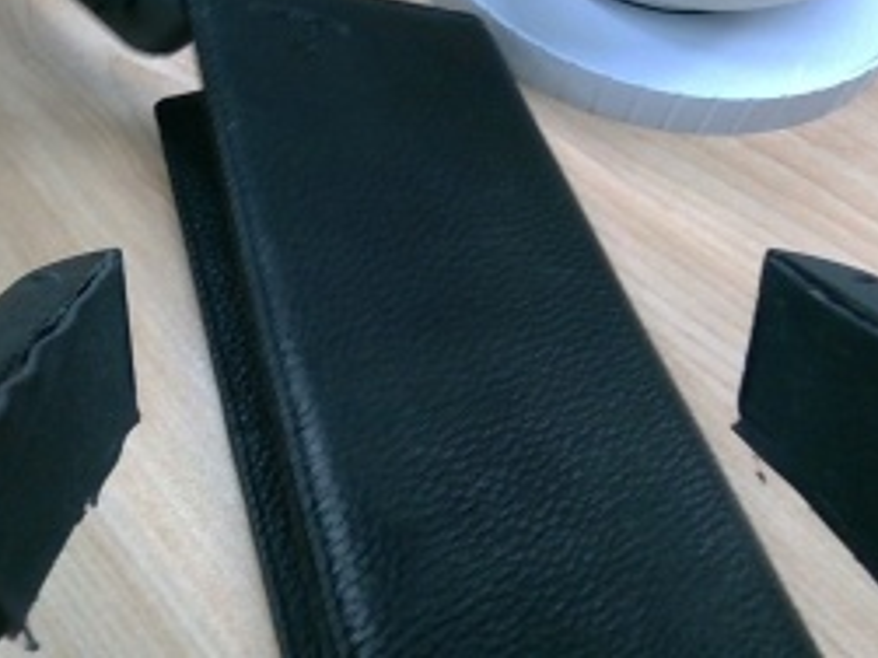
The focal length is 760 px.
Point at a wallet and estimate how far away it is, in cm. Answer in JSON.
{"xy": [494, 509], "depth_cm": 13.1}
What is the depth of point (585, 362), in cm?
15.4
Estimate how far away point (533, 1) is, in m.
0.227
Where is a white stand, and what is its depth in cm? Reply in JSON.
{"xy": [757, 71], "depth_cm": 21.5}
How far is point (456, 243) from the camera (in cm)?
16.1
